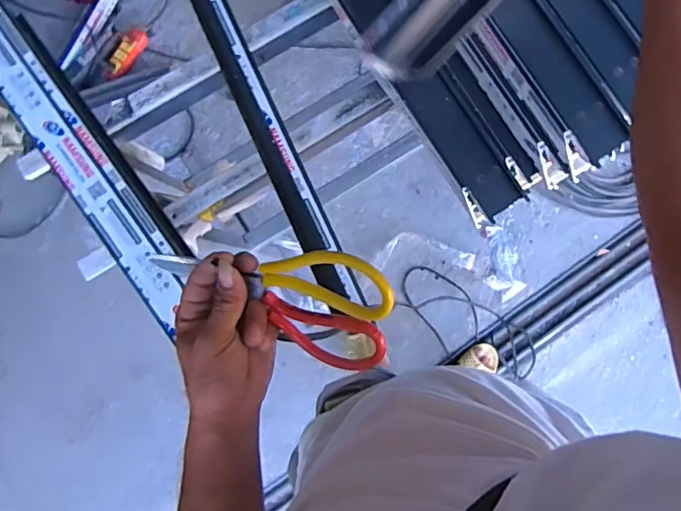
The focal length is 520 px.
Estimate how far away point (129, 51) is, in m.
1.560
